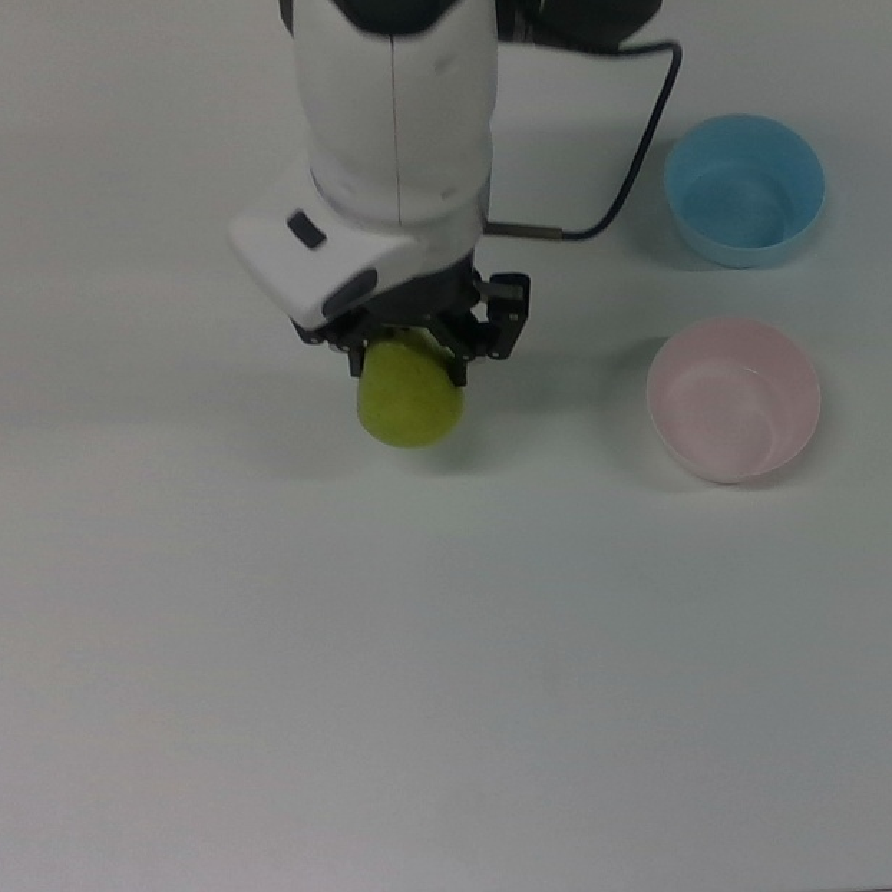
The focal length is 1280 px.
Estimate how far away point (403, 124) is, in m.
0.536
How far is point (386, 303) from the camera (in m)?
0.678
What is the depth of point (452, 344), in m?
0.756
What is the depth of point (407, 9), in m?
0.500
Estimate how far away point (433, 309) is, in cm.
69.0
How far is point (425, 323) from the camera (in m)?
0.729
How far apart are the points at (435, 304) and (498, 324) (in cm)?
6.9
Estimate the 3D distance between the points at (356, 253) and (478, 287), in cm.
13.3
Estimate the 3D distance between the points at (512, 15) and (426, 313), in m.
0.172
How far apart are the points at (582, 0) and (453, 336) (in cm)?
23.0
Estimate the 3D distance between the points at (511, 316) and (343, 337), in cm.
10.8
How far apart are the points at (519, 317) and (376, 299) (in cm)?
9.4
